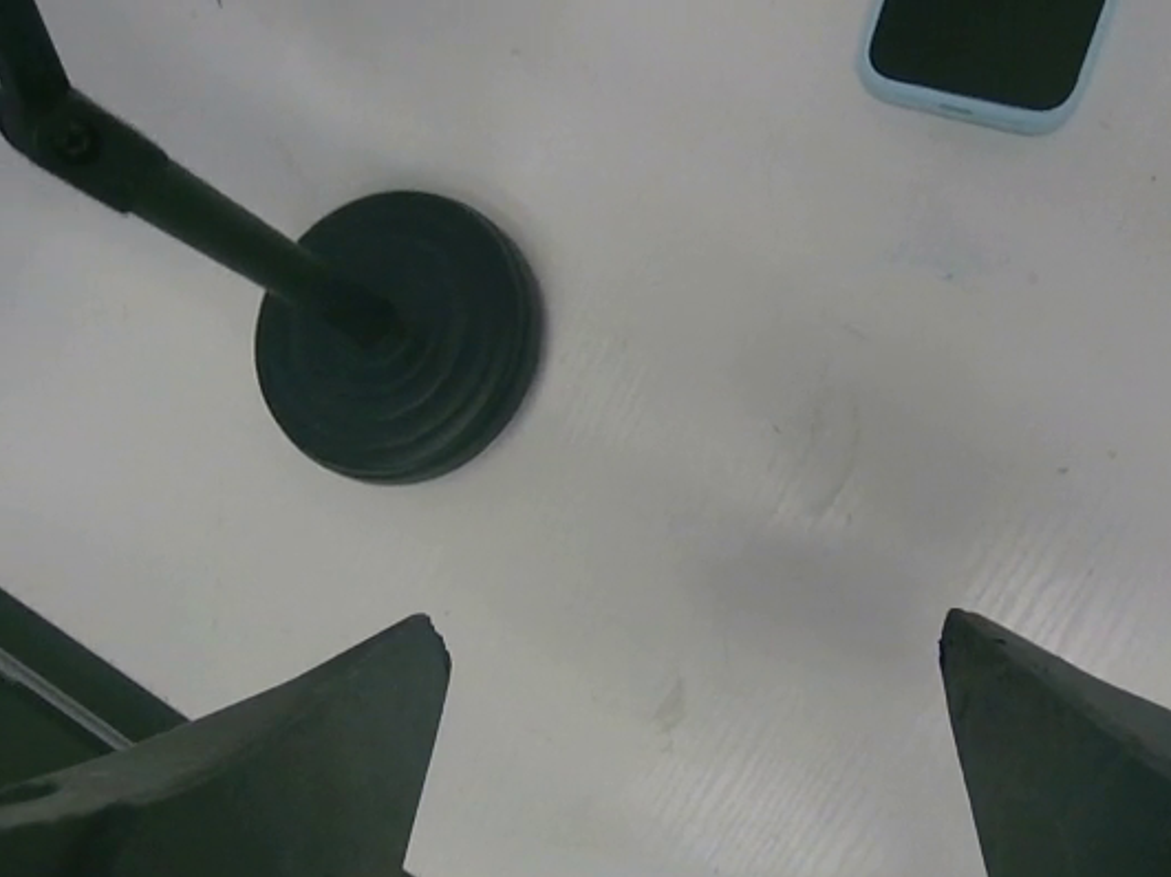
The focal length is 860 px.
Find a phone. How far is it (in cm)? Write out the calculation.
Location: (995, 58)
Endpoints: (861, 62), (1090, 62)
Size in pixels = 1090 - 861 = 229 px
Physical size ≈ 7.4 cm
Depth = focal length * physical size / size in pixels = 860 * 7.4 / 229 = 27.8 cm
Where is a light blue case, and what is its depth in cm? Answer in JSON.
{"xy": [1024, 122], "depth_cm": 28.7}
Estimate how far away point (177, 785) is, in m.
0.077
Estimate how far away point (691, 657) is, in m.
0.319
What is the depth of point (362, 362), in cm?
33.1
